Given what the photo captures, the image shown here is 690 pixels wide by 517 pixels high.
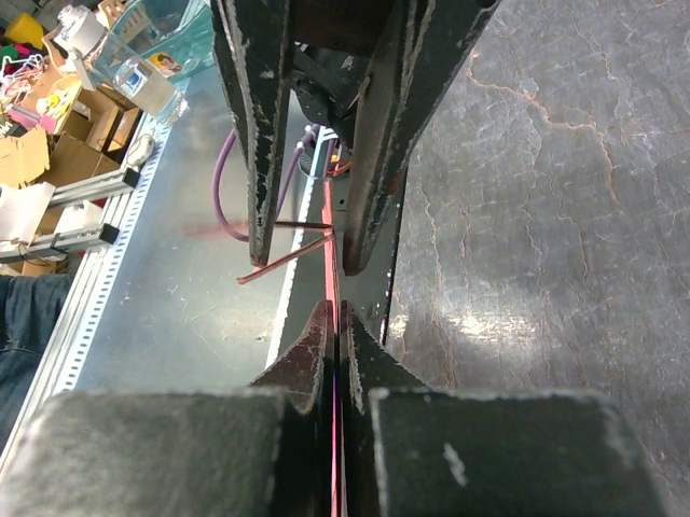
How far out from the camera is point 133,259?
64.2 cm

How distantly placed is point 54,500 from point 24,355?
107.7 cm

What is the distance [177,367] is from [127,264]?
0.232m

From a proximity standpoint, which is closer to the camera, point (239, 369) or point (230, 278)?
point (239, 369)

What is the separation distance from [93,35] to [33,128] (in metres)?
1.843

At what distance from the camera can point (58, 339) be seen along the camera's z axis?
2.159 feet

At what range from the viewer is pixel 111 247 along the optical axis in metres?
0.690

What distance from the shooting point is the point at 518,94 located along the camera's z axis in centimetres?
41.2

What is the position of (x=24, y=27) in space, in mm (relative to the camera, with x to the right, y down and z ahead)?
(-2967, -2157, 3890)

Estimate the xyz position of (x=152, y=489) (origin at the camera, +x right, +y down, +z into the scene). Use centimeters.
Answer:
(-1.3, 1.6, 2.9)

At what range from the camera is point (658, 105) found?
0.340 meters

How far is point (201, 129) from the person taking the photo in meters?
0.691

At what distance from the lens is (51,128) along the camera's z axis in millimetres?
2170

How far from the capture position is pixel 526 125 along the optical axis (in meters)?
0.394

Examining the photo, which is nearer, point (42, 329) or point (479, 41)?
point (479, 41)

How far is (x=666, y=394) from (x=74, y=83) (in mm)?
2861

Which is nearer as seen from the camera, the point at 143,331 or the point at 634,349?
the point at 634,349
